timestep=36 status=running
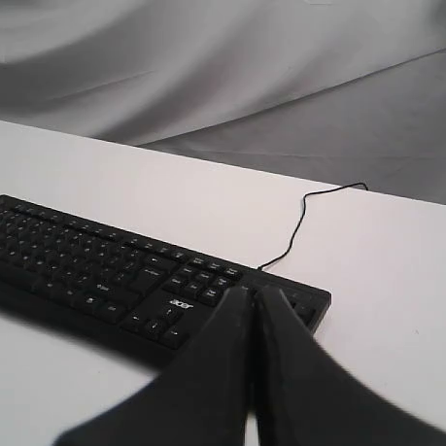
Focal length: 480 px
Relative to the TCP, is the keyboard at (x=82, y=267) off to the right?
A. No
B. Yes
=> A
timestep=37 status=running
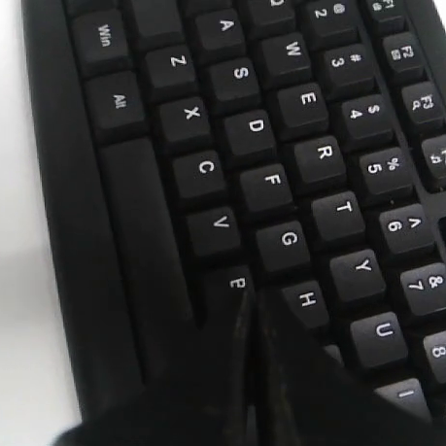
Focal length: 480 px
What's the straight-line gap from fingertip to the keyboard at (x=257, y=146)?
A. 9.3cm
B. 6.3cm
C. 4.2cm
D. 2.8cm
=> B
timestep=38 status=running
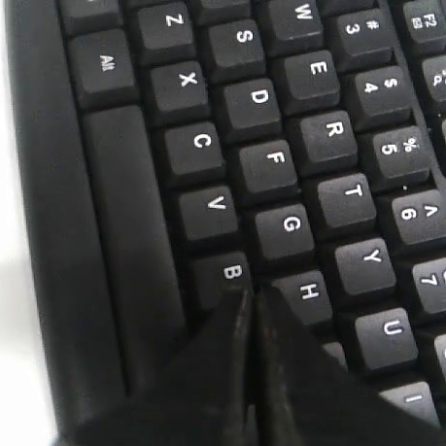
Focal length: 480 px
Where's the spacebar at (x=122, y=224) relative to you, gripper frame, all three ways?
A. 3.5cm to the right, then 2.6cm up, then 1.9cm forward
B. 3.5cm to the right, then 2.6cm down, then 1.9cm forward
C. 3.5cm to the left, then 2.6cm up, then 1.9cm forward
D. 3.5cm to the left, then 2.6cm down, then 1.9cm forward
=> C
